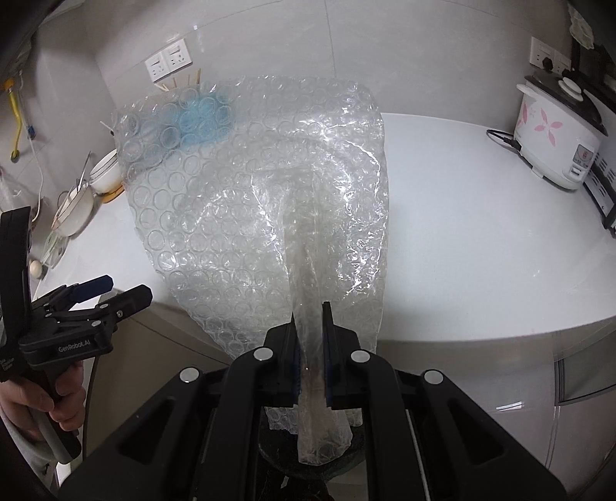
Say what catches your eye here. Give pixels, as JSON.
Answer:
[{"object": "white rice cooker", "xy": [558, 135]}]

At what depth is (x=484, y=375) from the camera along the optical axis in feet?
0.593

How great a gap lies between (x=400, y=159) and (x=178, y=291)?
0.408 metres

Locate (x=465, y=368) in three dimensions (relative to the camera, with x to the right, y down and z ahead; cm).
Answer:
(16.1, 12.4, 19.2)

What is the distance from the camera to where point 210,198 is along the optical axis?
14.3cm

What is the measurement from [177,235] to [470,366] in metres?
0.295

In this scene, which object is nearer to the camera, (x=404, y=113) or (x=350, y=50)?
(x=350, y=50)

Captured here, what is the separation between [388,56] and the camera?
0.391 meters

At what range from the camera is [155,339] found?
259 millimetres

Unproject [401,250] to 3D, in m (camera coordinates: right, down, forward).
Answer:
(0.110, -0.001, 0.285)

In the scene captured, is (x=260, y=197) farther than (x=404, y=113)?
No

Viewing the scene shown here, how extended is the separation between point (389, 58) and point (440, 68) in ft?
0.418

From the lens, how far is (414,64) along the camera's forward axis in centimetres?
39.0

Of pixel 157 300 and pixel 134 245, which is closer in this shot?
pixel 157 300

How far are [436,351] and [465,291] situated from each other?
8.2 cm

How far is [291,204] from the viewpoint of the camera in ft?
0.468

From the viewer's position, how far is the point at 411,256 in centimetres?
27.8

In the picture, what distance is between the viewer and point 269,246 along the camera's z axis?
0.138m
